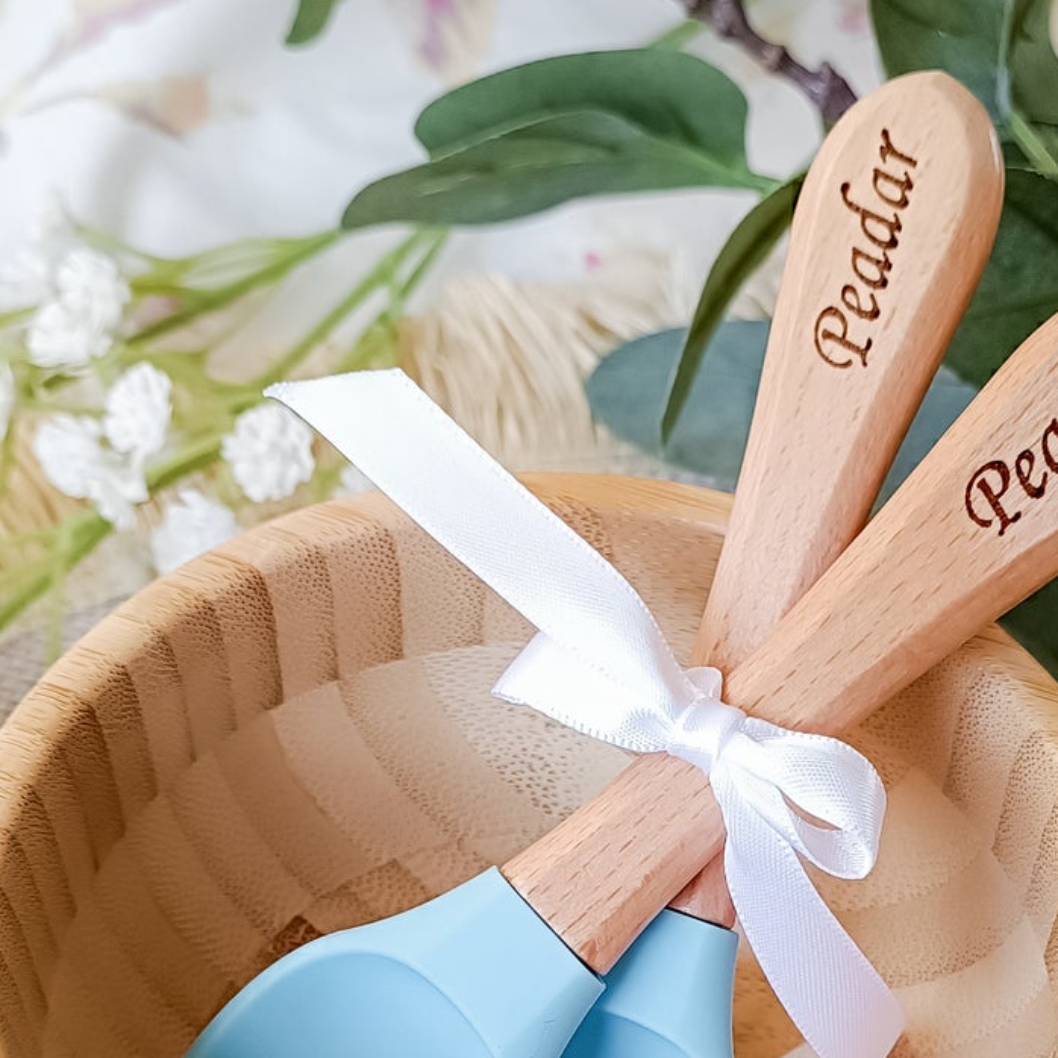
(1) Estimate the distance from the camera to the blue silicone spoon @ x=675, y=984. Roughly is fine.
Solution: 38 centimeters
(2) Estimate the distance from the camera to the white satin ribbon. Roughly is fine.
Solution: 37 centimeters
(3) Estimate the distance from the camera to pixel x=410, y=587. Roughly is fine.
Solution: 39 centimeters
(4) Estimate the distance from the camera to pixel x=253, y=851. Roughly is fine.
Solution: 40 centimeters
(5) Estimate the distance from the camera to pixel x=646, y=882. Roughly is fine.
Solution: 37 centimeters
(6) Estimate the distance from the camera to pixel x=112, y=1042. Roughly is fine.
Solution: 38 centimeters
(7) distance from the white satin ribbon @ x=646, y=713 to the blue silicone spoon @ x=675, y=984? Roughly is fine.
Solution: 3 centimeters
